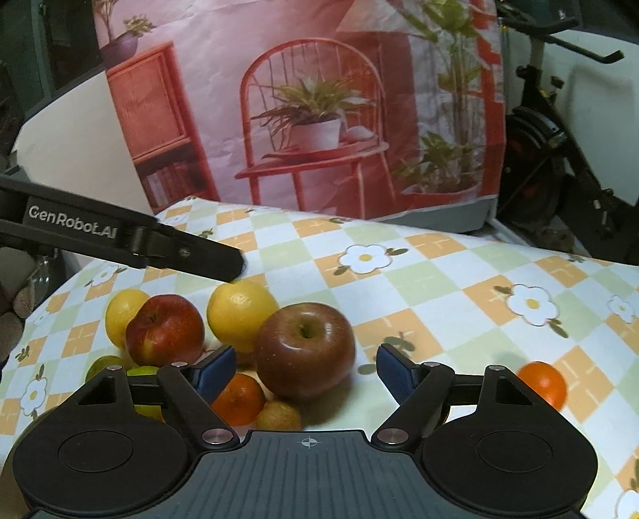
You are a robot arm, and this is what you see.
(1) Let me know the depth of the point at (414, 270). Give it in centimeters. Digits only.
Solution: 28.3
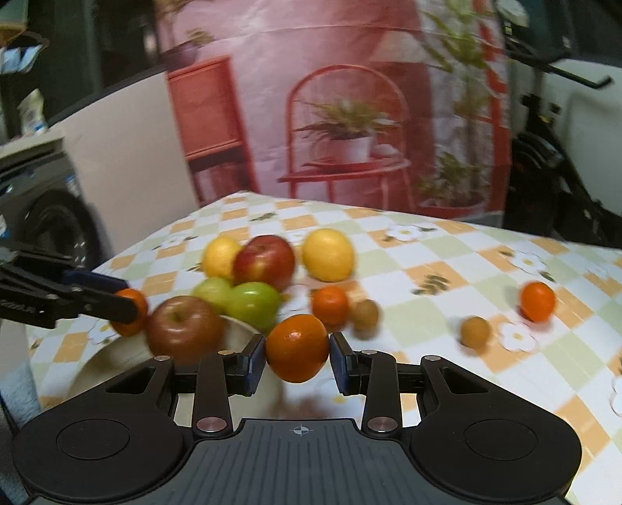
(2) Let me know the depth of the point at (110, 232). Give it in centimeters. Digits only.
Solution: 118.9
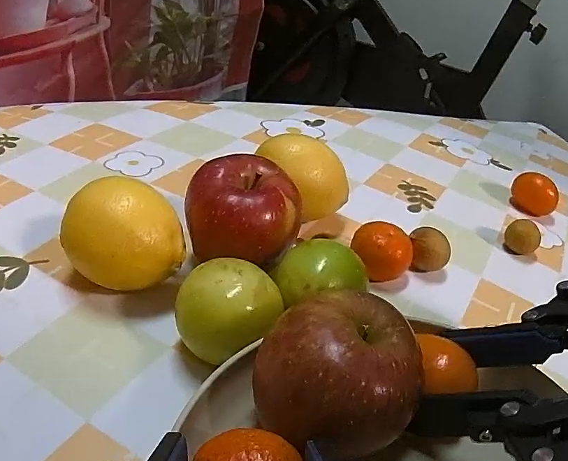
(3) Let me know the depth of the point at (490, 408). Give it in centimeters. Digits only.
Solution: 17.2
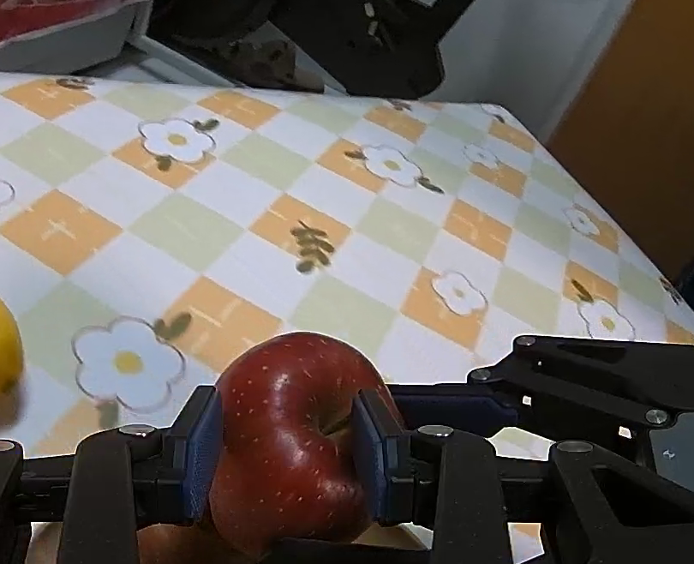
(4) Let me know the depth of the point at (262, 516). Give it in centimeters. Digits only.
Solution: 15.2
